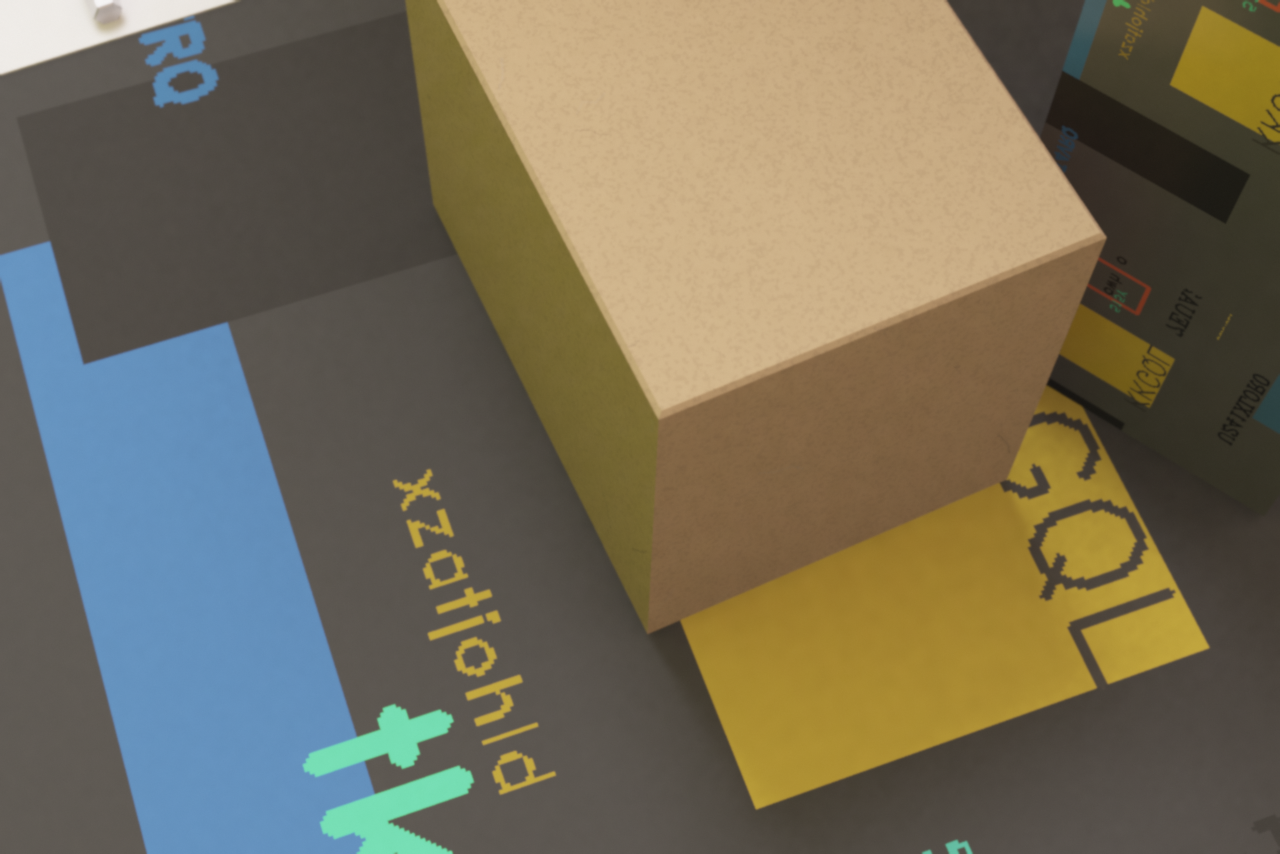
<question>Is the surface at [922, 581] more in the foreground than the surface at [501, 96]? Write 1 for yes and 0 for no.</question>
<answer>0</answer>
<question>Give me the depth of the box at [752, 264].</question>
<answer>~29.1 centimetres</answer>
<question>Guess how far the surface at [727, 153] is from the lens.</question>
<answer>~30.0 centimetres</answer>
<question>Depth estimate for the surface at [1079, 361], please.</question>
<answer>~36.4 centimetres</answer>
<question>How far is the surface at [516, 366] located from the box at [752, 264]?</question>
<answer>~9.4 centimetres</answer>
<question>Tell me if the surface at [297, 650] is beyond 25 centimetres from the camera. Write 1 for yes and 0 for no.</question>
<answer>1</answer>
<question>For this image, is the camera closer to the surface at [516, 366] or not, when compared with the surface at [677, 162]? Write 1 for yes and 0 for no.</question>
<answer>0</answer>
